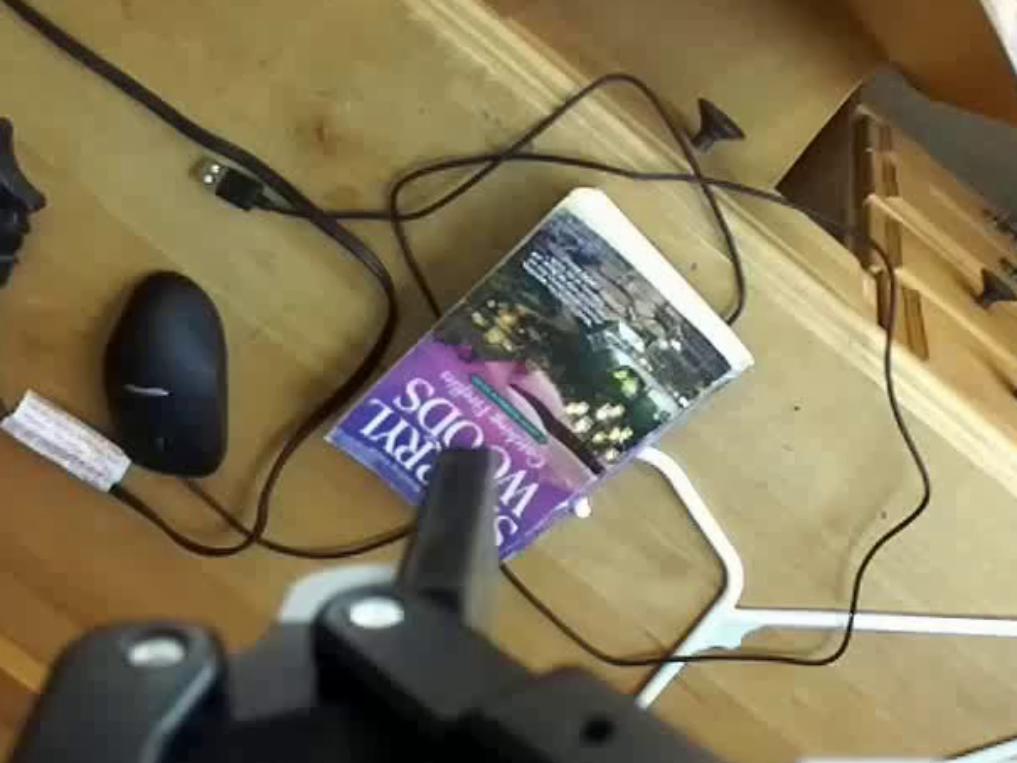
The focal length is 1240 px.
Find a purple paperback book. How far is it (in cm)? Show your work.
Pixel: (554, 376)
Opposite edges: (455, 305), (617, 472)
Size in the image = sqrt((617 - 455)^2 + (472 - 305)^2) = 233 px
Real size: about 9.9 cm
Distance = focal length * real size / size in the image = 1240 * 9.9 / 233 = 52.7 cm
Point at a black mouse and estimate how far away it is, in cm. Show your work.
Pixel: (167, 376)
Opposite edges: (165, 272), (165, 474)
Size in the image = 474 - 272 = 202 px
Real size: about 9.6 cm
Distance = focal length * real size / size in the image = 1240 * 9.6 / 202 = 58.9 cm
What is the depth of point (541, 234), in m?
0.48
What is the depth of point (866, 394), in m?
0.52
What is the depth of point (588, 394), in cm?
51.2
